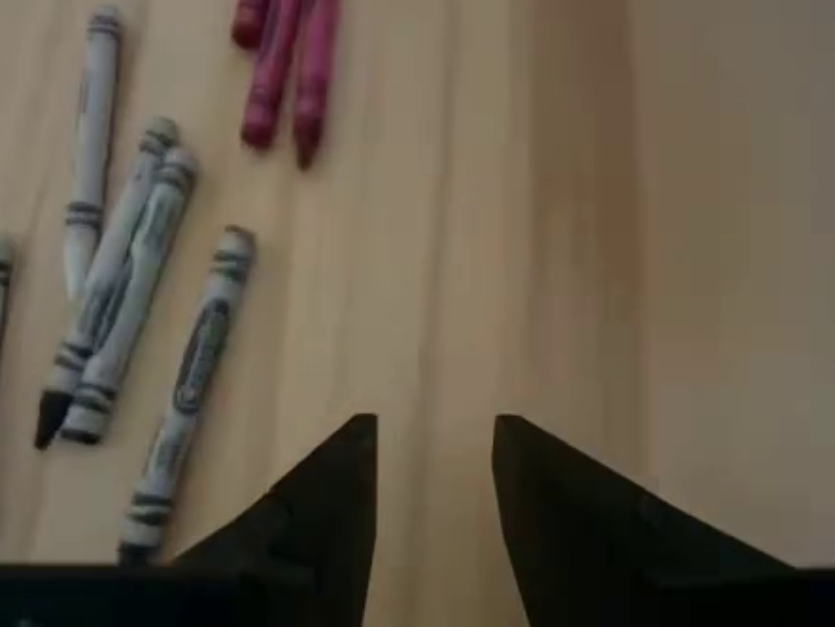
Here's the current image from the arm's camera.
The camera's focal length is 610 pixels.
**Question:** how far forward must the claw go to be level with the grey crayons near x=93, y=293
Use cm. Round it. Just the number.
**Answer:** 5

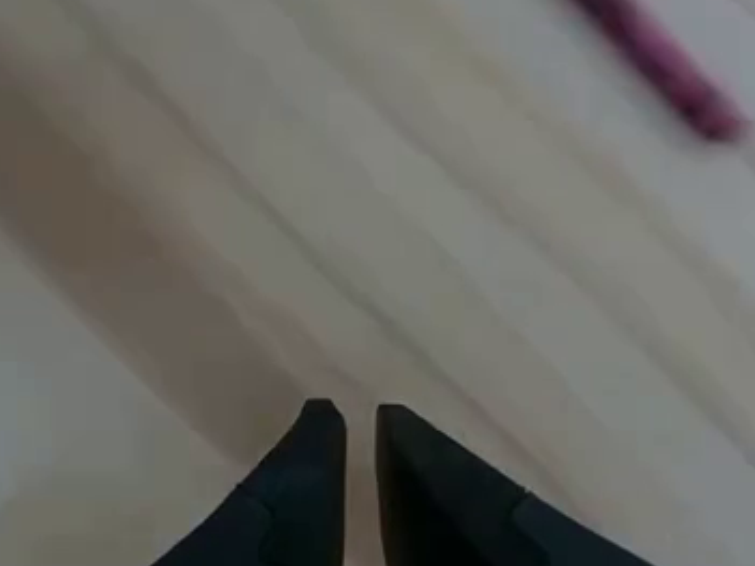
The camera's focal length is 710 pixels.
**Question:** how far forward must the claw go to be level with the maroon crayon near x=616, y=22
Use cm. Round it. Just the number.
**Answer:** 9

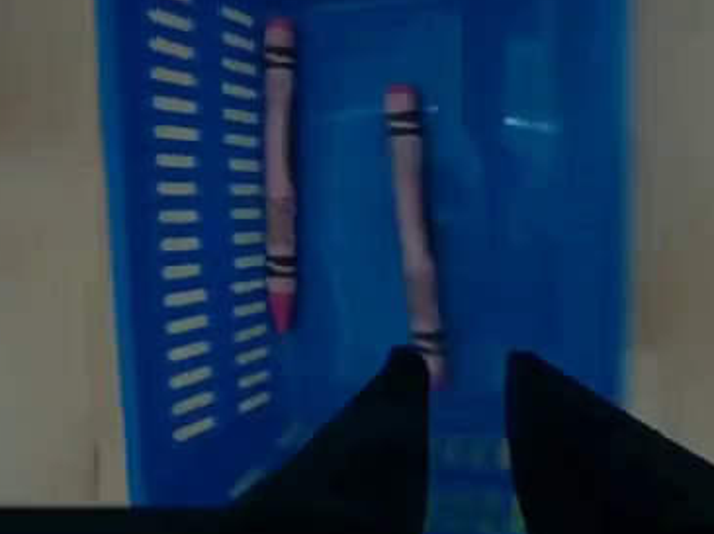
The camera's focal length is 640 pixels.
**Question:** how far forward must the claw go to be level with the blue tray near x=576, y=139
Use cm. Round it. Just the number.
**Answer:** 7

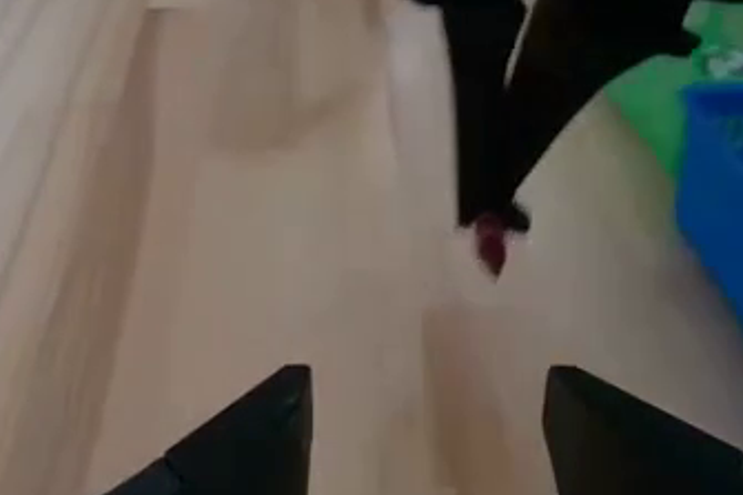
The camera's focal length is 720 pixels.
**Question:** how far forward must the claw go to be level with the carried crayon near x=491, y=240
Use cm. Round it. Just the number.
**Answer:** 10

